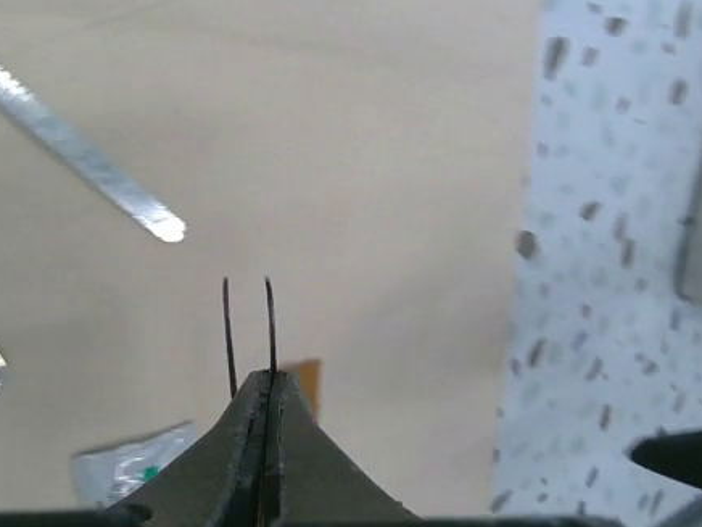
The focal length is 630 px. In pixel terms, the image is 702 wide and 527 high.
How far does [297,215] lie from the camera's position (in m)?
0.254

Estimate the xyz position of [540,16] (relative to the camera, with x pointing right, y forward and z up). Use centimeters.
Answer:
(9.6, 32.7, 12.6)

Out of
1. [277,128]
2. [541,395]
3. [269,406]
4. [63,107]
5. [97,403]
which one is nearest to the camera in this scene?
[269,406]

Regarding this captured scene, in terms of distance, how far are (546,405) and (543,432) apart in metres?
0.019

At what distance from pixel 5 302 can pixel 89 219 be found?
0.037 metres

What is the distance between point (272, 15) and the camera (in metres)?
0.231

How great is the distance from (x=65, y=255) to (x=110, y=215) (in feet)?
0.065

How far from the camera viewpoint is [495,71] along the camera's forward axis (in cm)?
31.1

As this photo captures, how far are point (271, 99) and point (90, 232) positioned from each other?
3.28 inches

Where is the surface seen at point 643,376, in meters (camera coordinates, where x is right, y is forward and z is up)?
(0.219, 0.482, -0.085)

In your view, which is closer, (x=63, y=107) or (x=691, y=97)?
(x=63, y=107)

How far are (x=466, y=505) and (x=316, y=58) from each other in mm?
265

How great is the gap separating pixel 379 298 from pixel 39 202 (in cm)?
15.3

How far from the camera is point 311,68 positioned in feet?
0.804

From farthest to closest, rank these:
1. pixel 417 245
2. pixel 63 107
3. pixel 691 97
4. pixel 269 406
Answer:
pixel 691 97, pixel 417 245, pixel 63 107, pixel 269 406

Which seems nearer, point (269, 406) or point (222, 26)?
point (269, 406)

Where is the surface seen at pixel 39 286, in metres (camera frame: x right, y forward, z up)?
(-0.101, 0.196, -0.007)

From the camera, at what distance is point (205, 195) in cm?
22.7

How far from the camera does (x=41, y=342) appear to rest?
19.9 cm

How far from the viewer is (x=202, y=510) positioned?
0.232 feet

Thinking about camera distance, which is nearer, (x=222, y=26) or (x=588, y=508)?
(x=222, y=26)

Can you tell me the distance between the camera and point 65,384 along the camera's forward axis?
0.207 m

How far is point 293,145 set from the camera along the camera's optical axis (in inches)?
9.72
